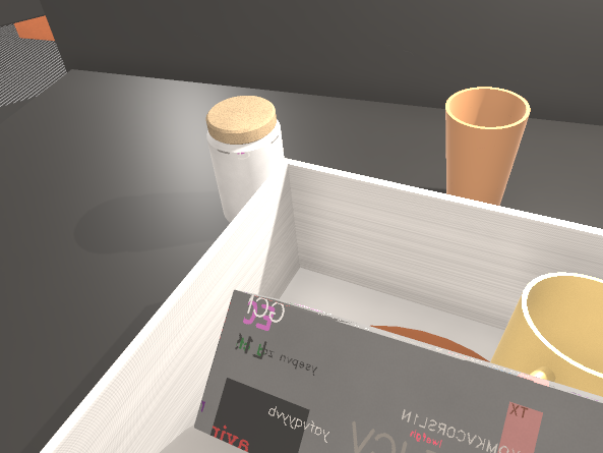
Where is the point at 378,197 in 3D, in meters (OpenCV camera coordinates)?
(0.057, -0.021, 0.432)

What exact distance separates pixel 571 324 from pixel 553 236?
0.193 ft

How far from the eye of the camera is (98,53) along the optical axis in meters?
0.848

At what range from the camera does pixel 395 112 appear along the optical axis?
2.351 feet

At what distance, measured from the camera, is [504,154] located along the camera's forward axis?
49.8 cm

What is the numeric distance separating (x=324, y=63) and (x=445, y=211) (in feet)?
1.242

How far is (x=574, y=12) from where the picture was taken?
59.2 cm

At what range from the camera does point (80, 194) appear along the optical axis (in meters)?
0.645

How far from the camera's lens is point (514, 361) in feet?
1.121

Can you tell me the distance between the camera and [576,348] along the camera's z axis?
15.53 inches

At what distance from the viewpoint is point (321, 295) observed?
503 millimetres

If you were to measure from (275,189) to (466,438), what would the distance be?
253 millimetres

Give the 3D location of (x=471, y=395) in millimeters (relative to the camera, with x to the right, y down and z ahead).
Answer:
(68, 68, 236)

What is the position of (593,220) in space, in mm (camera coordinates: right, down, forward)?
(272, -6, 549)

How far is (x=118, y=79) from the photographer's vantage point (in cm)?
84.7
